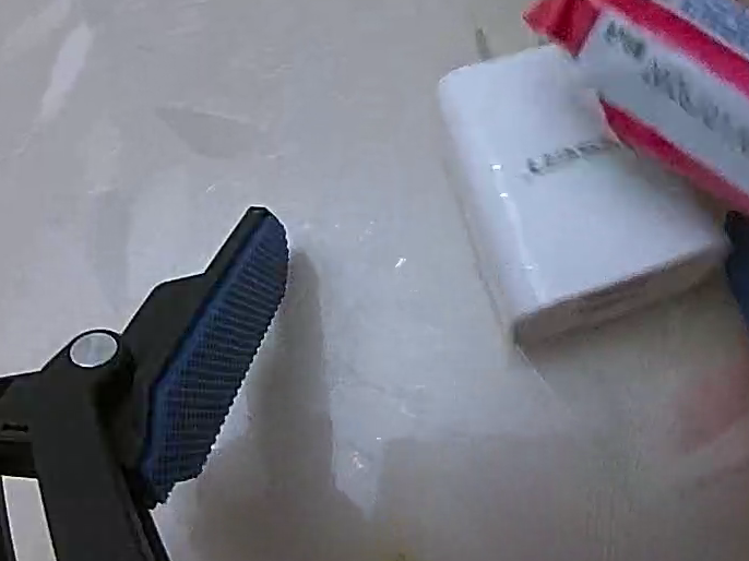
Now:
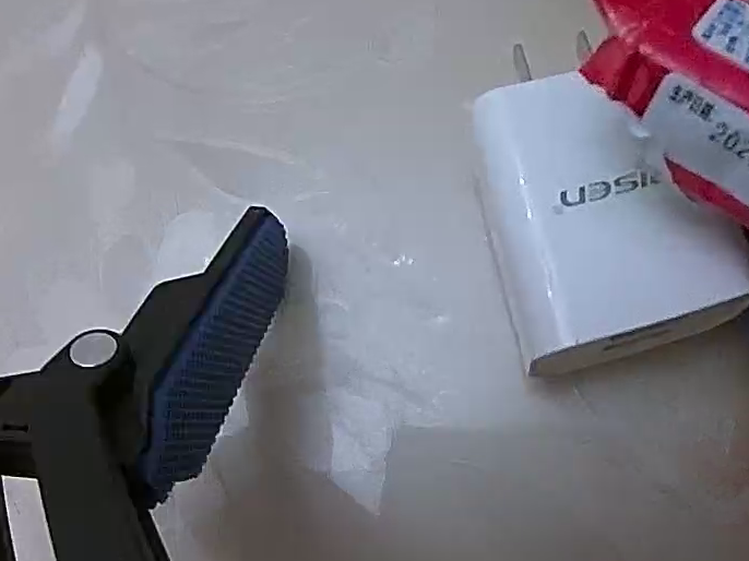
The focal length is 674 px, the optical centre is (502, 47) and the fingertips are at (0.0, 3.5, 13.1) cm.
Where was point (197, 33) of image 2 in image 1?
[182, 11]
